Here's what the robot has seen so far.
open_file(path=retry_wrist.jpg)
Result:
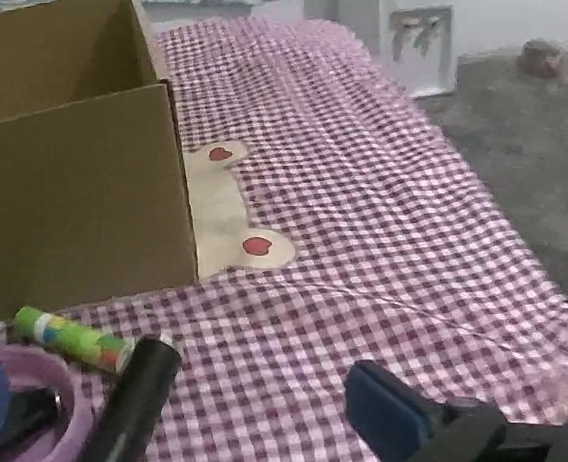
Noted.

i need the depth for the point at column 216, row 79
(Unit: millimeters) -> Roughly 553 millimetres
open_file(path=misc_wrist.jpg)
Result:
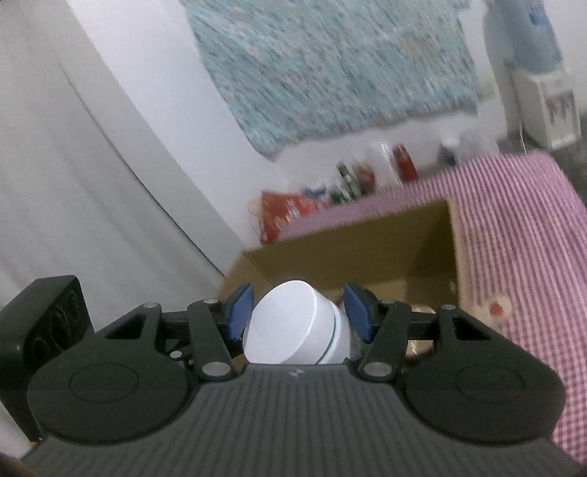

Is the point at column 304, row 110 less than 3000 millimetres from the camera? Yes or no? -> Yes
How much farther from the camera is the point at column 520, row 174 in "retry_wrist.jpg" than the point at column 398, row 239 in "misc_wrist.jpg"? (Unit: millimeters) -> 1066 millimetres
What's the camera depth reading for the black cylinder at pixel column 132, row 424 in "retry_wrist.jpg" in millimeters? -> Roughly 235 millimetres
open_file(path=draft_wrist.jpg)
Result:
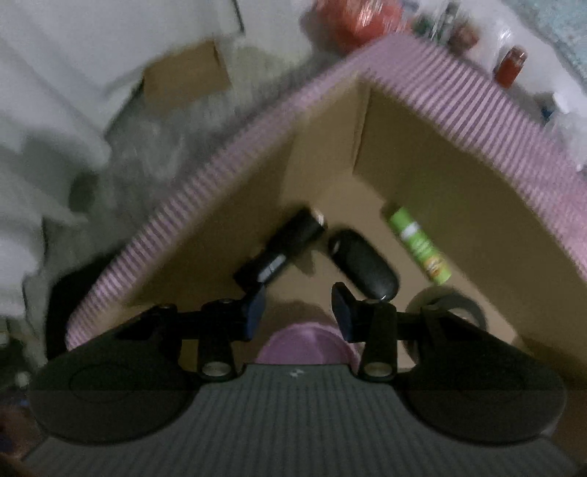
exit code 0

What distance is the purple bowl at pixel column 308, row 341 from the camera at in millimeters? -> Roughly 198 millimetres
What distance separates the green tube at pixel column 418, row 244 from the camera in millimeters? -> Roughly 215 millimetres
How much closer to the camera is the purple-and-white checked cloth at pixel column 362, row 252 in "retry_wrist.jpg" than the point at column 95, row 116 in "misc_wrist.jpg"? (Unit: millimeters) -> 643 millimetres
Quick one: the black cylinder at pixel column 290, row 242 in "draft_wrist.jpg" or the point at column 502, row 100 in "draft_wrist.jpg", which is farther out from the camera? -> The point at column 502, row 100 in "draft_wrist.jpg"
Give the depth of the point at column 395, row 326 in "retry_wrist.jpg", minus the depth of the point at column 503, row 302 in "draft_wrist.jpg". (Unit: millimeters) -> 106 millimetres
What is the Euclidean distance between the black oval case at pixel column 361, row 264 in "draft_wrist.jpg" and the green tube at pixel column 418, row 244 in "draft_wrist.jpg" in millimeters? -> Roughly 57 millimetres
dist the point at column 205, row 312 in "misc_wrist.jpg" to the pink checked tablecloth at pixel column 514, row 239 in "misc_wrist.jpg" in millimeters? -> Roughly 372 millimetres
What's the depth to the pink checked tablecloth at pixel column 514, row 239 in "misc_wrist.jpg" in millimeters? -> Roughly 275 millimetres
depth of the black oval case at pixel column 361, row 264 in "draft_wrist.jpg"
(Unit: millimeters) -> Roughly 203 millimetres
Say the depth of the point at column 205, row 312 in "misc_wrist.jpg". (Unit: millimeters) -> Roughly 88 millimetres
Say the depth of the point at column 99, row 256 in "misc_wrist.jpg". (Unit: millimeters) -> Roughly 1003 millimetres
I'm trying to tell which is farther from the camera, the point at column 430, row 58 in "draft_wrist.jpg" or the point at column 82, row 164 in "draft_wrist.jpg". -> The point at column 82, row 164 in "draft_wrist.jpg"
